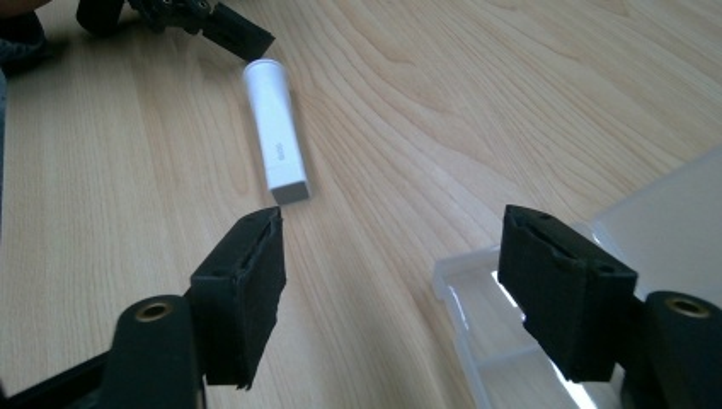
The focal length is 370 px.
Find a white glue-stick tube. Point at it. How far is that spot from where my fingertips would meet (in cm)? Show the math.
Where the fingertips would meet: pixel (389, 225), depth ≈ 11.2 cm
White glue-stick tube: pixel (264, 72), depth ≈ 21.4 cm
Forward = object depth - fingertip depth = 21.4 - 11.2 = 10.2 cm
Right of the fingertips ≈ -6.4 cm
Down from the fingertips ≈ -8.3 cm
Total distance = √(forward² + right² + down²) = √(10.2² + (-6.4)² + (-8.3)²) = 14.6 cm
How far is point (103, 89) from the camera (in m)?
0.25
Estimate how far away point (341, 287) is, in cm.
17.2
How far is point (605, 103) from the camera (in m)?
0.22
